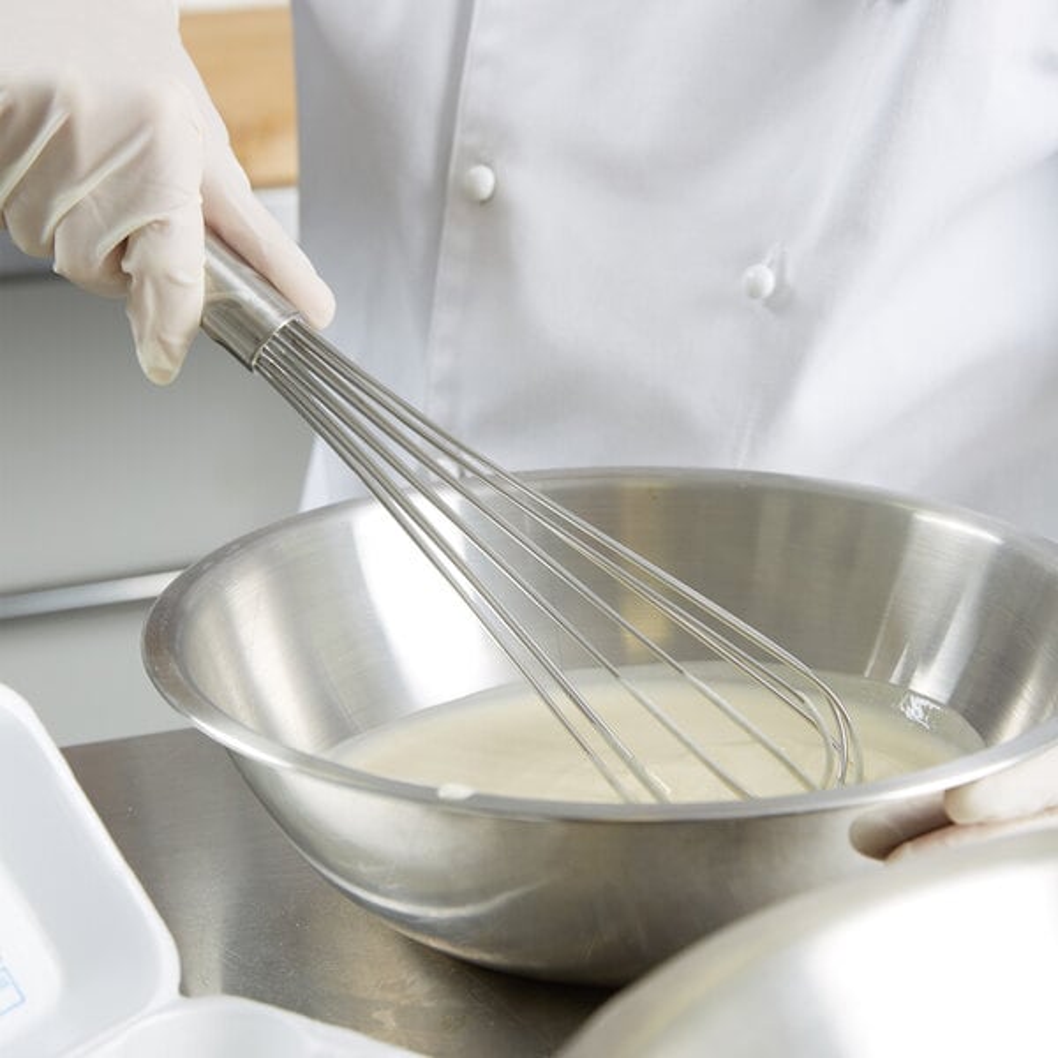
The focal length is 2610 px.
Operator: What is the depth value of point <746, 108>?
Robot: Depth: 86.2 centimetres.
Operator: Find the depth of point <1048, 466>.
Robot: Estimated at 88.8 centimetres.
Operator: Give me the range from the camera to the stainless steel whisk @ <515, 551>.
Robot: 80.8 centimetres.
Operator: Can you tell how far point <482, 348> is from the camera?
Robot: Close to 91.6 centimetres.
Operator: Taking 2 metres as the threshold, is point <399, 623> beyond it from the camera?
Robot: no
